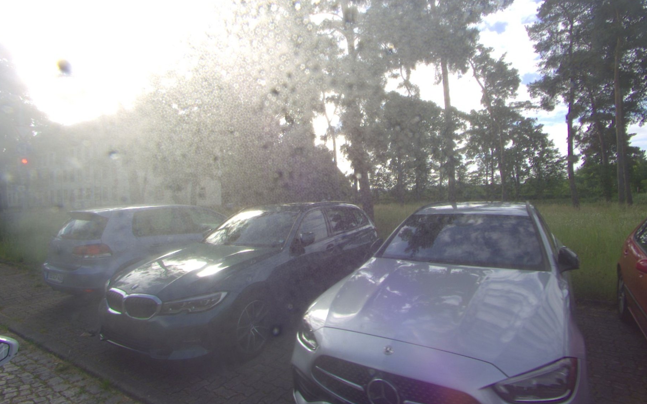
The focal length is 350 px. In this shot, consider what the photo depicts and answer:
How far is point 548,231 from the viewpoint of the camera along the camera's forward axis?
3310mm

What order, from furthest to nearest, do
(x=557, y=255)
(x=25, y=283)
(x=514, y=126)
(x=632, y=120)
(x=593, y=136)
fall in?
(x=514, y=126), (x=593, y=136), (x=632, y=120), (x=25, y=283), (x=557, y=255)

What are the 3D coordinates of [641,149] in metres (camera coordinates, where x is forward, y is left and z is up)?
(40.75, -37.40, 5.92)

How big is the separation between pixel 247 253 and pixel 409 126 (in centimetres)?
879

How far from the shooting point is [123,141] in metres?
20.8

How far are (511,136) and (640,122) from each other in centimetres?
1485

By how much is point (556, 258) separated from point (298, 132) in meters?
21.3

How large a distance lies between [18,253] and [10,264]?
0.28m

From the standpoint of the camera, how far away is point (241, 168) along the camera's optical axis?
24823mm

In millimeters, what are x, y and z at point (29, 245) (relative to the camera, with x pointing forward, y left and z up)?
(8450, 7028, -1000)

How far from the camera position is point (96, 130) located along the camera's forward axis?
2067 centimetres

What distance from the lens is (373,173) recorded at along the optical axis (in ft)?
39.0

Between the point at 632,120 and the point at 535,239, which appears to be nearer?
the point at 535,239

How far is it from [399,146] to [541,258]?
47.4 metres

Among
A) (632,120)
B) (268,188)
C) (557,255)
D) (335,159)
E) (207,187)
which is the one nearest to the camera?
(557,255)

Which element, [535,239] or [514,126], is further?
[514,126]

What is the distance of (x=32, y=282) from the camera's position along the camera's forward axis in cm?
651

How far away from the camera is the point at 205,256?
154 inches

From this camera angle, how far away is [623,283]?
462 cm

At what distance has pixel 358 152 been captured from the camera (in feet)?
39.6

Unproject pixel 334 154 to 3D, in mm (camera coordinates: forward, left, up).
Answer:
(9642, -306, 1263)

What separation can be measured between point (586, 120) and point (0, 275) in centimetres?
5343

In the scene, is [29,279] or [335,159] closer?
[29,279]
